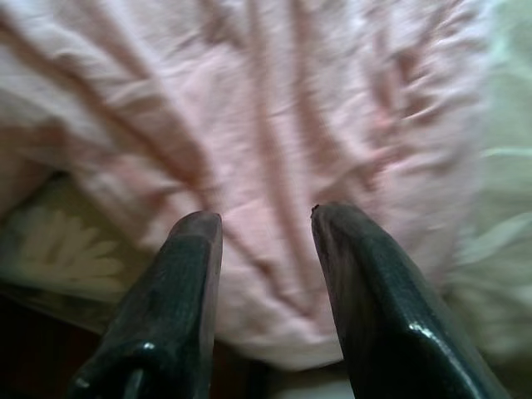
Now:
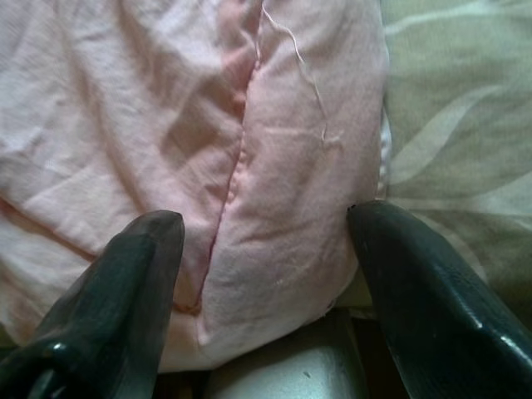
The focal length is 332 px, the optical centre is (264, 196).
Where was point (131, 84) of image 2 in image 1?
[298, 150]
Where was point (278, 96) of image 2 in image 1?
[404, 189]
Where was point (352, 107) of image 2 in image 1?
[452, 209]
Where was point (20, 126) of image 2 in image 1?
[221, 163]
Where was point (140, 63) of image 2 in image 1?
[308, 137]
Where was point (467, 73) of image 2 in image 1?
[529, 199]
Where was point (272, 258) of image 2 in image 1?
hidden
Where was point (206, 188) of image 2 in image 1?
hidden
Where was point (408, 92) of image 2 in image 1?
[484, 202]
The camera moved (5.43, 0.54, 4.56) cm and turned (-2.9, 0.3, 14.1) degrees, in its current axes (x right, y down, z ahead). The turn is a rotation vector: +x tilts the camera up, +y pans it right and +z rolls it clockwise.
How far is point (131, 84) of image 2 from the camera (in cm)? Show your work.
Same point in image 1: (298, 150)
Lens distortion: small
With the camera's turn undone = (298, 150) rotated by (2.9, -0.3, -14.1) degrees = (282, 126)
Shift in x = 282 - 131 = 151 px
Pixels from centre = 282 - 264 = 18 px
Depth = (focal length · move right - pixels from centre · move ahead) / shift = (332 · 5.43 - 18 · 4.56) / 151 = (1802.76 - 82.08) / 151 = 1720.68 / 151 = 11.4 cm
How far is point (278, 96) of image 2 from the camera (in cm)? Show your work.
Same point in image 1: (404, 189)
Lens distortion: small
With the camera's turn undone = (404, 189) rotated by (2.9, -0.3, -14.1) degrees = (395, 139)
Shift in x = 395 - 278 = 117 px
Pixels from centre = 395 - 264 = 131 px
Depth = (focal length · move right - pixels from centre · move ahead) / shift = (332 · 5.43 - 131 · 4.56) / 117 = (1802.76 - 597.36) / 117 = 1205.4 / 117 = 10.3 cm
